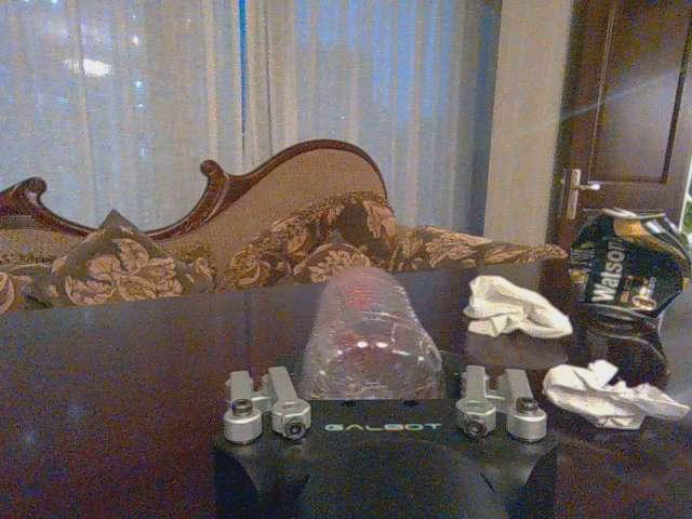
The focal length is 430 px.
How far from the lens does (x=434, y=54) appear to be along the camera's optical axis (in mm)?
2782

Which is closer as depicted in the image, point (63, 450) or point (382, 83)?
point (63, 450)

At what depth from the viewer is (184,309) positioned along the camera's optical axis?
40.9cm

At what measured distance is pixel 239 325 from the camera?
371 millimetres

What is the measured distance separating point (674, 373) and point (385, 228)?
1.424 m

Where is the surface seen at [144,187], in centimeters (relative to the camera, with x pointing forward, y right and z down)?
(207.5, -99.6, -37.6)

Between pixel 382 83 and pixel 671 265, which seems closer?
pixel 671 265

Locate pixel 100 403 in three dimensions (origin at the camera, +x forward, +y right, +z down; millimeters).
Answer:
(242, -142, 80)

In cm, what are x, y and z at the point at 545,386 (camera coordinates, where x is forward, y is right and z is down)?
(24.6, 11.4, 7.1)

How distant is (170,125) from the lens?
2075 millimetres

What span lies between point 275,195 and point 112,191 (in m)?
0.880

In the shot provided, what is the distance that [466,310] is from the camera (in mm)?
408

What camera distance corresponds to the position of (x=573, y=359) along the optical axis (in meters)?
0.314

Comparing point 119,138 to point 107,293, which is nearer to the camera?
point 107,293

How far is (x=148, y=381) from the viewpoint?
0.270 meters

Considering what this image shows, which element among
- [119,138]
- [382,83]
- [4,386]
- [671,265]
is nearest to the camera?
[4,386]

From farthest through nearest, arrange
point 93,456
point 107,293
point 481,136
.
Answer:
point 481,136 > point 107,293 > point 93,456

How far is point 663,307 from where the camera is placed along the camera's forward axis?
39.2 cm

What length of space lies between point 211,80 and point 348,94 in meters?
0.803

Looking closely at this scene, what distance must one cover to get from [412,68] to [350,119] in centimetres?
57.2

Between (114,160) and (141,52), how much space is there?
513mm

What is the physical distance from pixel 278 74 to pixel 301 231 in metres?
1.195

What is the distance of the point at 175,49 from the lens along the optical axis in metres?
2.018
